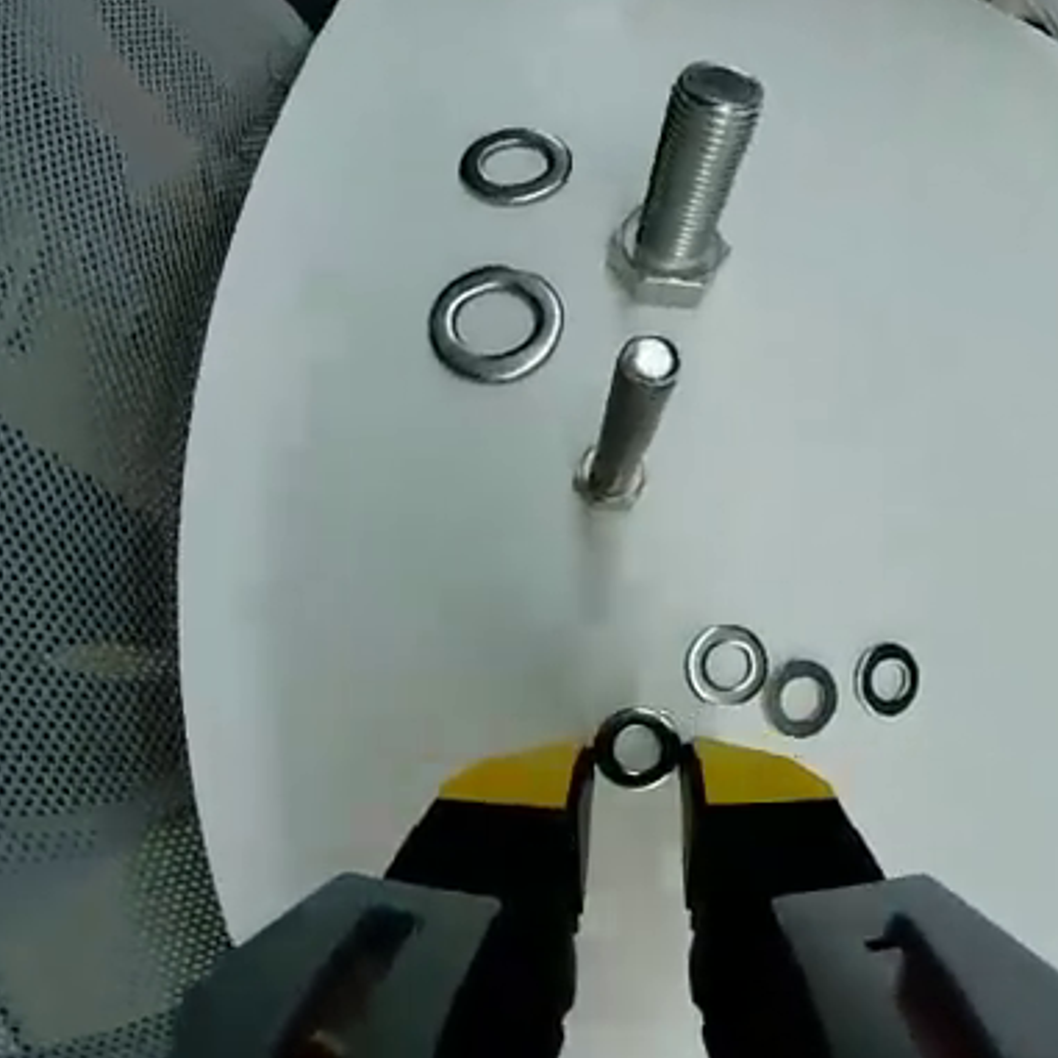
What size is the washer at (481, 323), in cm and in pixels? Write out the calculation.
True span ≈ 3.5 cm
Endpoints: (431, 323), (562, 323)
Span in pixels = 562 - 431 = 131 px
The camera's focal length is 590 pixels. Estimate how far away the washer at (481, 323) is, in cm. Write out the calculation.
Depth = focal length × true span / span in pixels = 590 × 3.5 / 131 = 15.8 cm
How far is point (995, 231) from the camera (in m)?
0.190
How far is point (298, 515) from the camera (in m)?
0.131
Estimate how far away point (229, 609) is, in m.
0.122
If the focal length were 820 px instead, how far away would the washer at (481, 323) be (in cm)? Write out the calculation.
Depth = focal length × true span / span in pixels = 820 × 3.5 / 131 = 21.9 cm
